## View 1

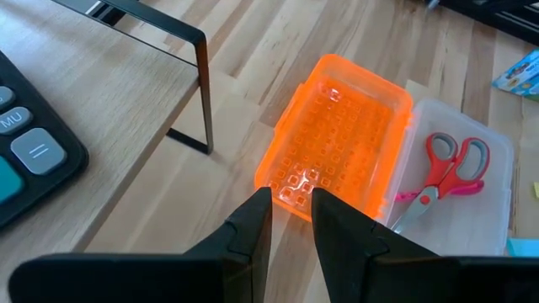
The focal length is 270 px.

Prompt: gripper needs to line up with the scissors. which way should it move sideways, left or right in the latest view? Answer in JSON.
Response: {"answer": "right"}

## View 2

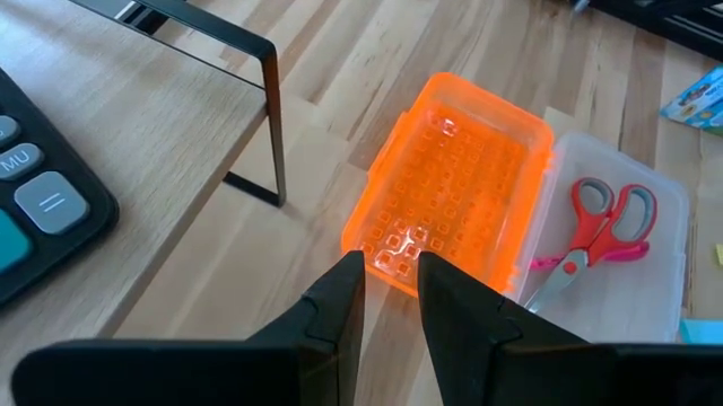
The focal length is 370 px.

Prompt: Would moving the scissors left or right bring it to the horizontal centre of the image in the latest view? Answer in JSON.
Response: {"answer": "left"}

